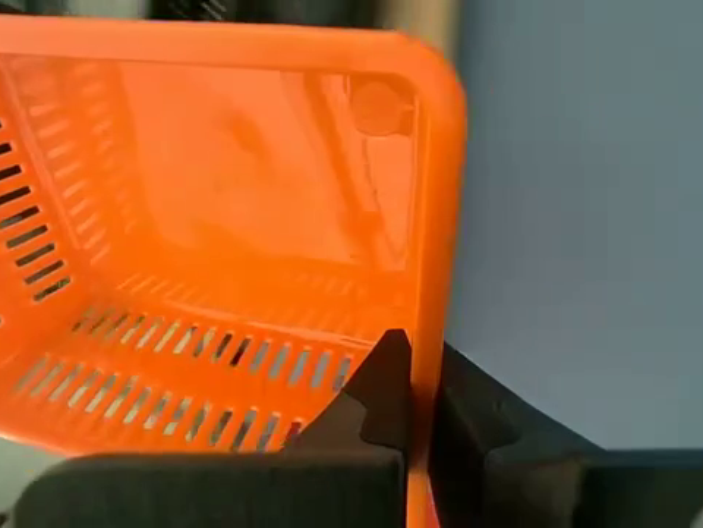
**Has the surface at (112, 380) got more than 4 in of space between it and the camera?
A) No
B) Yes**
B) Yes

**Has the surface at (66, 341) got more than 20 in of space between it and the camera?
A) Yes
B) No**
B) No

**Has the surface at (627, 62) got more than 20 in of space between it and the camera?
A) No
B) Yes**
A) No

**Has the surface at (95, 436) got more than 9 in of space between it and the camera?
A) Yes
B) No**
B) No

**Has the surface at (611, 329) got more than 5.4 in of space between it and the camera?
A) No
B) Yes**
B) Yes

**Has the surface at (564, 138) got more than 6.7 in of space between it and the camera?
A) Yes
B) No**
A) Yes

